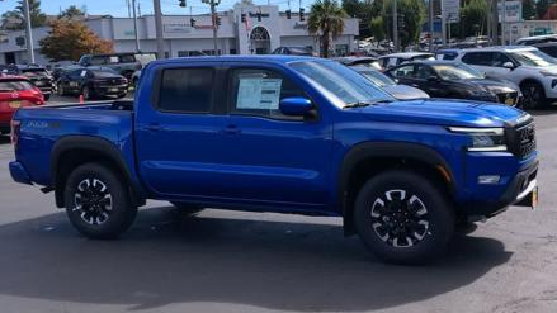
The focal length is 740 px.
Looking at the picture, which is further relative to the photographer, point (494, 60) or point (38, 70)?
point (38, 70)

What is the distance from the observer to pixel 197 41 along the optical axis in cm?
7479

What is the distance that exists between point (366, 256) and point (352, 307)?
1.37m

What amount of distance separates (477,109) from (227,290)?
8.60 ft

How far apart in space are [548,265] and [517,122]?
1.26m

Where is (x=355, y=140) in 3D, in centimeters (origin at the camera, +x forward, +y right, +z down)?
(627, 65, -14)

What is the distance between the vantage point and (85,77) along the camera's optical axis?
33.2 meters

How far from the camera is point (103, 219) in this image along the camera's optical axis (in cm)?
780

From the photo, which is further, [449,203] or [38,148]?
[38,148]

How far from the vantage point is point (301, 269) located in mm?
6461

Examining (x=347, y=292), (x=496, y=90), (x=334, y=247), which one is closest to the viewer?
(x=347, y=292)

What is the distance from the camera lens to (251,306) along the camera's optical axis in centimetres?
556

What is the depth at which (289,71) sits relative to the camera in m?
6.71

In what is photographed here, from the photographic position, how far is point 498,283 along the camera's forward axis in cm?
586

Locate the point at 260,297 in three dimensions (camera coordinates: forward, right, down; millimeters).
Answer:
(5756, -137, 1091)

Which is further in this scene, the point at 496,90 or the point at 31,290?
the point at 496,90

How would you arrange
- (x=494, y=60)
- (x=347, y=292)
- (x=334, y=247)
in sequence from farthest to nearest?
(x=494, y=60) → (x=334, y=247) → (x=347, y=292)

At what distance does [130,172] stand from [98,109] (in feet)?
3.15

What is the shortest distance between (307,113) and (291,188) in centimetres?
69

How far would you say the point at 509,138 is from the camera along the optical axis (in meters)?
6.07

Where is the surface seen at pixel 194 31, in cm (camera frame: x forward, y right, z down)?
(7348, -828, -1242)

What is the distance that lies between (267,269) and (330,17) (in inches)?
2170

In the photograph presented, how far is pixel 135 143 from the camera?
24.3 ft
